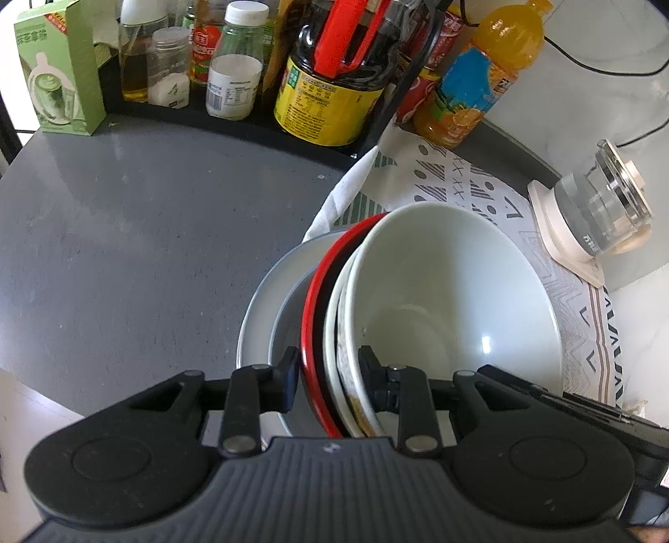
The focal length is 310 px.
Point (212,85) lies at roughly 0.27 m from the camera.
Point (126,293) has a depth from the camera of 0.22 m.
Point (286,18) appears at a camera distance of 0.23 m.
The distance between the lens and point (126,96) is 0.27 m.
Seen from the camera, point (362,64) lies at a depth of 0.24 m.
